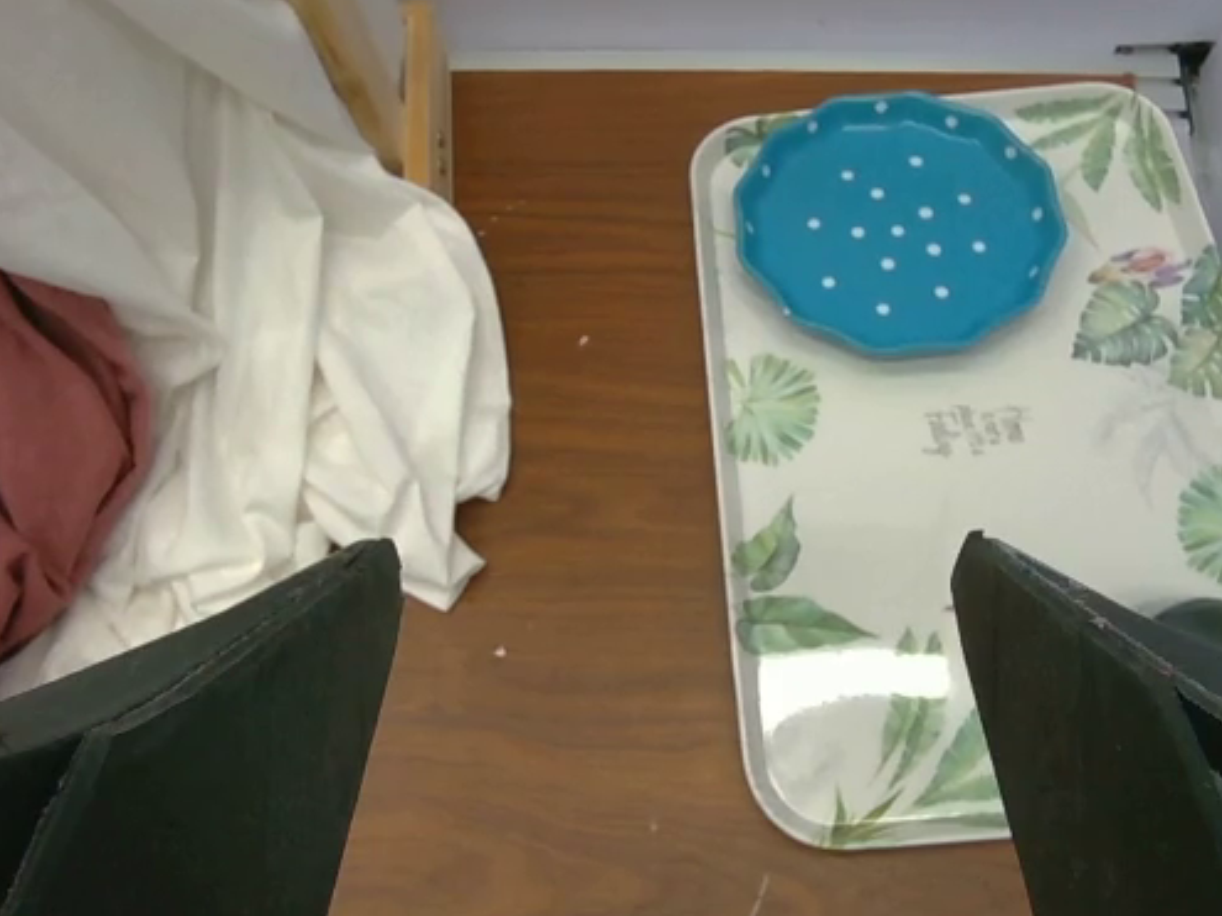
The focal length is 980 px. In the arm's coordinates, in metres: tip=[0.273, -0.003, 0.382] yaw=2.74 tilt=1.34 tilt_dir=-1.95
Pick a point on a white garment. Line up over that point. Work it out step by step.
White garment: at (112, 122)
Going straight down, the gripper lands at: (750, 807)
Offset right in the image ≈ -0.284 m
Offset up in the image ≈ 0.282 m
Image right, in the arm's axes = (cos(yaw), sin(yaw)) = (cos(2.74), sin(2.74)) = (-0.920, 0.391)
Image up, in the arm's axes = (-sin(yaw), cos(yaw)) = (-0.391, -0.920)
Move = offset right × image right + offset up × image up = -0.284 × (-0.920, 0.391) + 0.282 × (-0.391, -0.920) = (0.151, -0.370) m
Target = tip + move = (0.273, -0.003) + (0.151, -0.370) = (0.424, -0.373) m
Length of the move = √(0.151² + (-0.370)²) = 0.400 m
Already lined up (within 0.02 m)? 0.400 ≥ 0.02, so no
